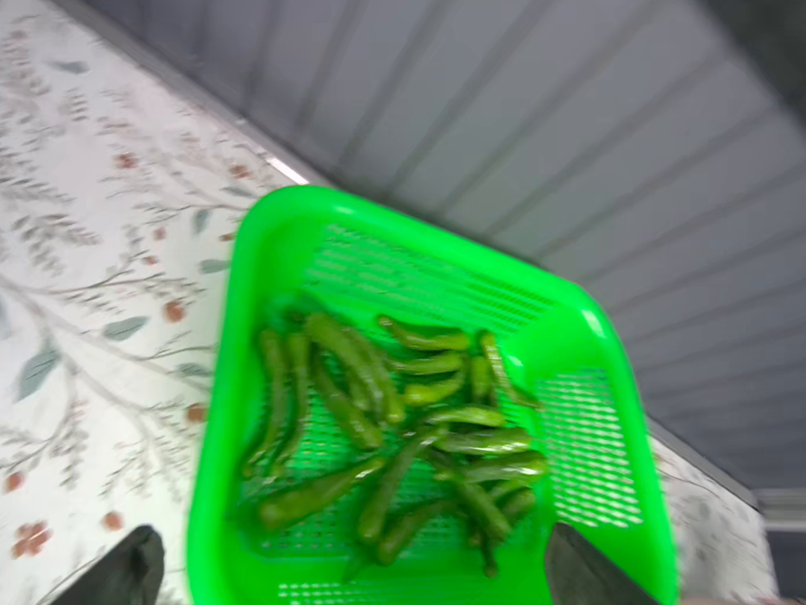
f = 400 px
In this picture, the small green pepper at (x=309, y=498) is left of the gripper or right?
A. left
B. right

A.

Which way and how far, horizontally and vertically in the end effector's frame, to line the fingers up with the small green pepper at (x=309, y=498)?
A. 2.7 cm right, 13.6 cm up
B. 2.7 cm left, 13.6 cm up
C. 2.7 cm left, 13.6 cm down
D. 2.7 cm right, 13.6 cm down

C.

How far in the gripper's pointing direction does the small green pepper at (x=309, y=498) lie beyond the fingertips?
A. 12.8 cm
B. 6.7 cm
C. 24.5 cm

A.

